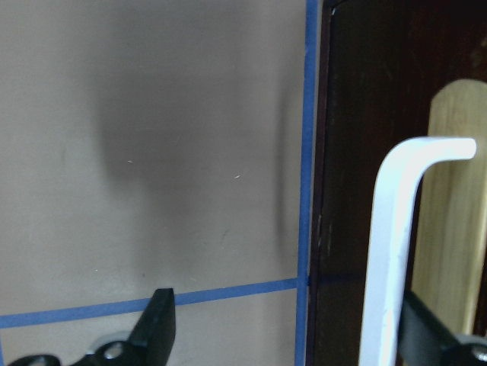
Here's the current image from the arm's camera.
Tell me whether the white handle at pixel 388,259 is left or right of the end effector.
right
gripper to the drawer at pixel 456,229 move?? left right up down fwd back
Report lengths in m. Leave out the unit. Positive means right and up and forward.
0.079, 0.019, 0.001
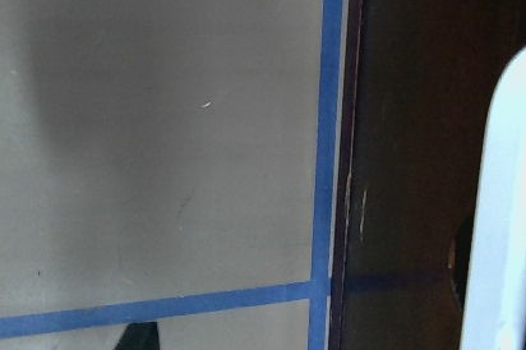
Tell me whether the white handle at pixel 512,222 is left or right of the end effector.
right
